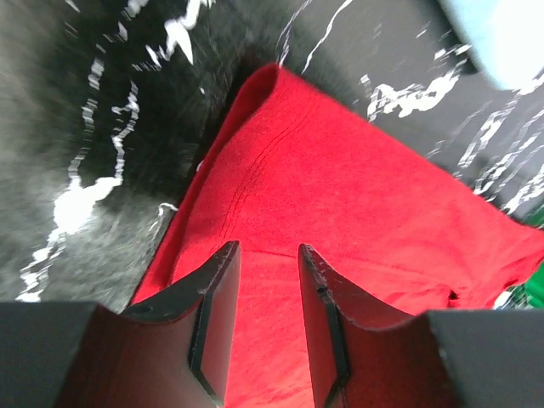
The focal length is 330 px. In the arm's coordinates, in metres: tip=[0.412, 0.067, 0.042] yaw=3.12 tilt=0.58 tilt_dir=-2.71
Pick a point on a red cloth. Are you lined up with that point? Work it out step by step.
Red cloth: at (295, 172)
Spot straight below the gripper: (244, 220)
Error right in the picture ~ 0.030 m
Error up in the picture ~ 0.021 m
Picture right, in the arm's axes = (cos(yaw), sin(yaw)) = (cos(3.12), sin(3.12)) = (-1.000, 0.022)
Picture up, in the arm's axes = (-sin(yaw), cos(yaw)) = (-0.022, -1.000)
Move = error right * picture right + error up * picture up = 0.030 * (-1.000, 0.022) + 0.021 * (-0.022, -1.000) = (-0.030, -0.020) m
New position = tip + move = (0.412, 0.067) + (-0.030, -0.020) = (0.382, 0.047) m
Length of the move = sqrt((-0.030)**2 + (-0.020)**2) = 0.036 m
Lined up (within 0.02 m)? 0.036 >= 0.02, so no
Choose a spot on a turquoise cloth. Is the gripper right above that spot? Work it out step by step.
Turquoise cloth: at (503, 30)
Spot straight below the gripper: (244, 220)
Error right in the picture ~ 0.131 m
Error up in the picture ~ 0.082 m
Picture right, in the arm's axes = (cos(yaw), sin(yaw)) = (cos(3.12), sin(3.12)) = (-1.000, 0.022)
Picture up, in the arm's axes = (-sin(yaw), cos(yaw)) = (-0.022, -1.000)
Move = error right * picture right + error up * picture up = 0.131 * (-1.000, 0.022) + 0.082 * (-0.022, -1.000) = (-0.133, -0.079) m
New position = tip + move = (0.412, 0.067) + (-0.133, -0.079) = (0.279, -0.012) m
Length of the move = sqrt((-0.133)**2 + (-0.079)**2) = 0.155 m
Lined up (within 0.02 m)? 0.155 >= 0.02, so no
